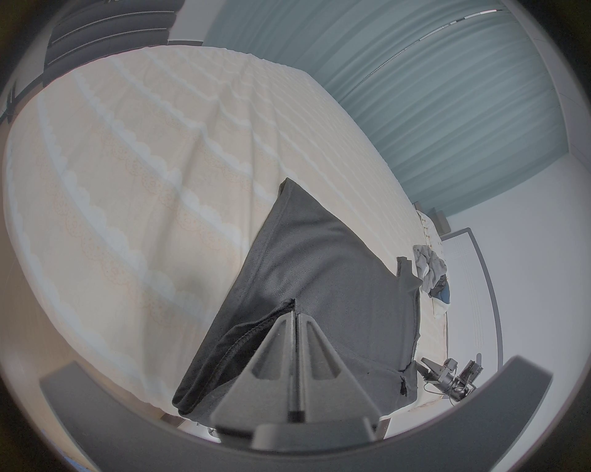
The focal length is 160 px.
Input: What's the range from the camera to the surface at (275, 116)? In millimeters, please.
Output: 290 mm
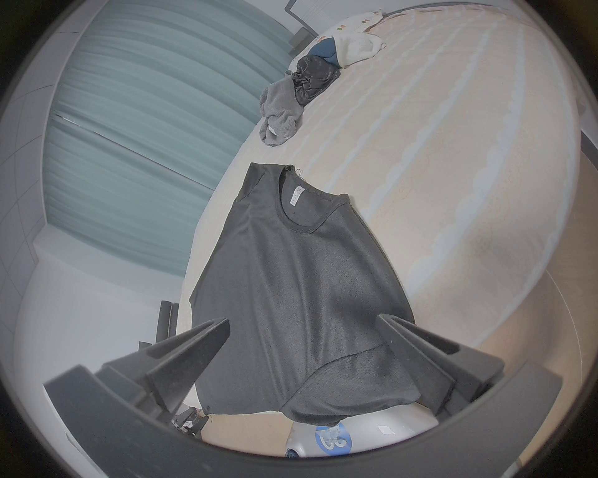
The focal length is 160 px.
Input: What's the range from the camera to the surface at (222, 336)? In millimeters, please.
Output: 83 mm
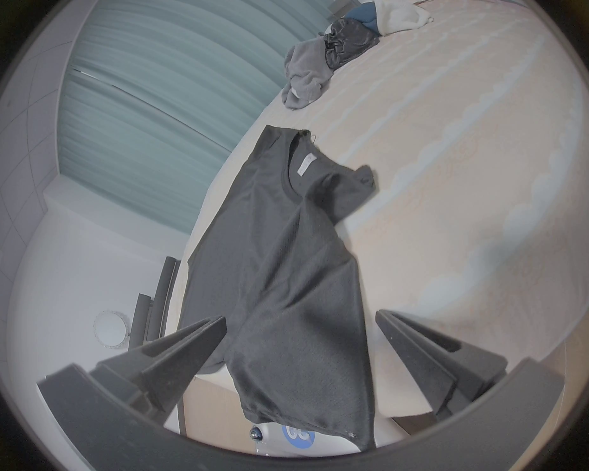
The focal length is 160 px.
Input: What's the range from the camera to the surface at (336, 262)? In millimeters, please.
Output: 118 mm
